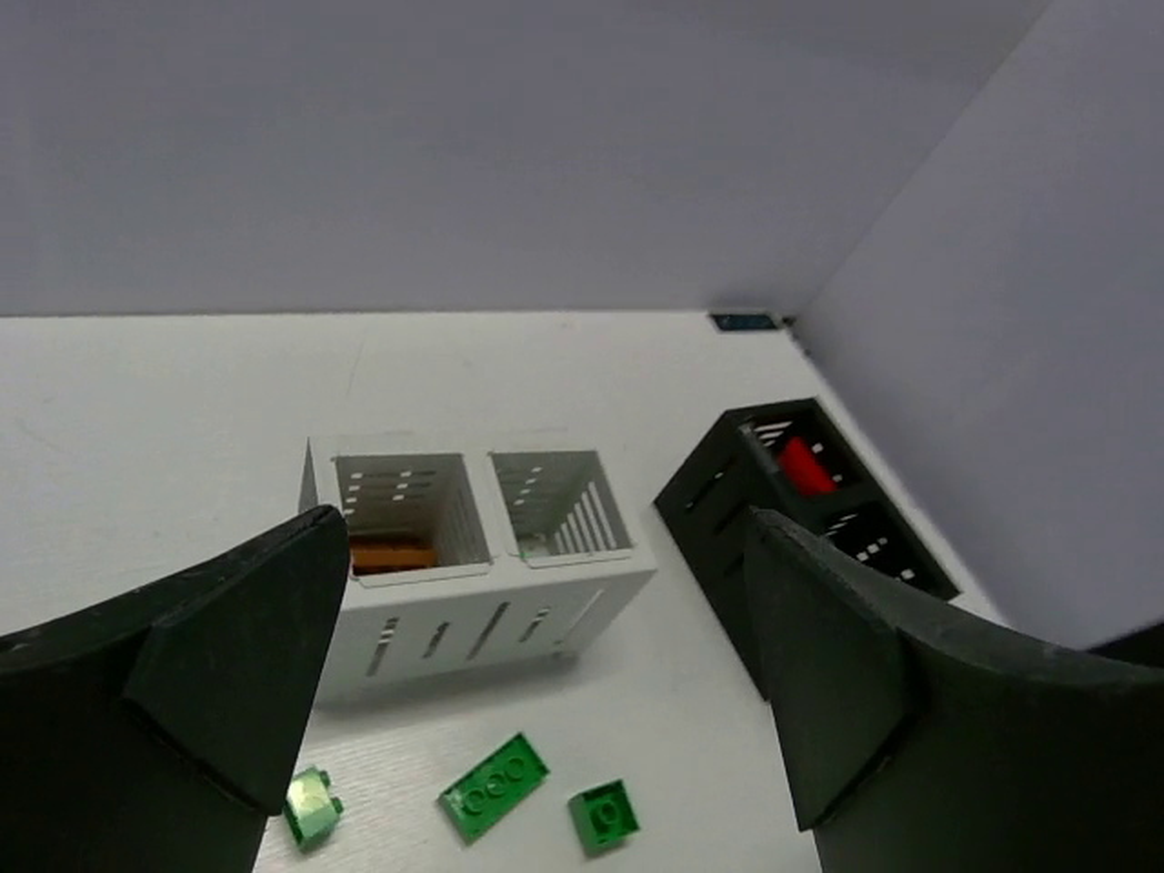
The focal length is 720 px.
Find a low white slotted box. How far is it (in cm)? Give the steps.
Location: (433, 486)
Opposite edges: (468, 436), (488, 663)
Size in the image = √((488 − 468)² + (663 − 436)²) = 228 px
Physical size ≈ 14.7 cm
Distance = focal length × physical size / size in the image = 720 × 14.7 / 228 = 46.4 cm
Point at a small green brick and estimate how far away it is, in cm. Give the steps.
Location: (604, 819)
Opposite edges: (577, 827), (632, 807)
Size in the image = √((632 − 577)² + (827 − 807)²) = 59 px
Physical size ≈ 3.6 cm
Distance = focal length × physical size / size in the image = 720 × 3.6 / 59 = 43.9 cm
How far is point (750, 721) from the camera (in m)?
0.536
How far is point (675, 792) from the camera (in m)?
0.481
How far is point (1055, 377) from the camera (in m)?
0.698
